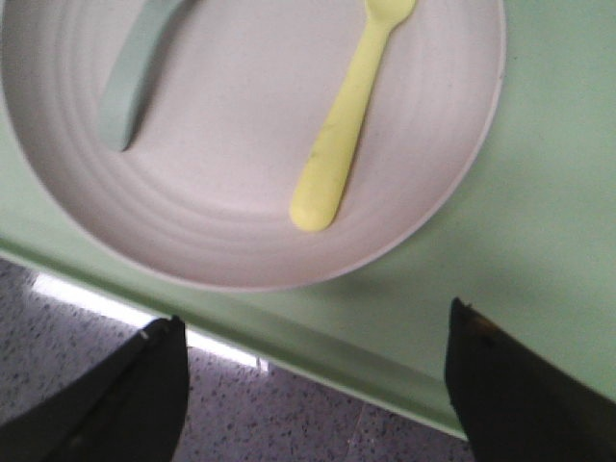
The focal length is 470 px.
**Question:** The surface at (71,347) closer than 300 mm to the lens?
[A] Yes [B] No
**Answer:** [A]

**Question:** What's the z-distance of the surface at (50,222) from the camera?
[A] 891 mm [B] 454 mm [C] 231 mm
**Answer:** [C]

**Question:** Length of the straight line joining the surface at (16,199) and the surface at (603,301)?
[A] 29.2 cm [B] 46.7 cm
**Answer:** [A]

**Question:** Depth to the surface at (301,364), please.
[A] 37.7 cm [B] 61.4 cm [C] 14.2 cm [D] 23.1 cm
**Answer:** [D]

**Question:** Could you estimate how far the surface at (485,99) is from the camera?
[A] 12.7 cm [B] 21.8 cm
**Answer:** [B]

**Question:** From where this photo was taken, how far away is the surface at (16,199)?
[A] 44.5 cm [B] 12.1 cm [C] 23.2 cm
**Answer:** [C]

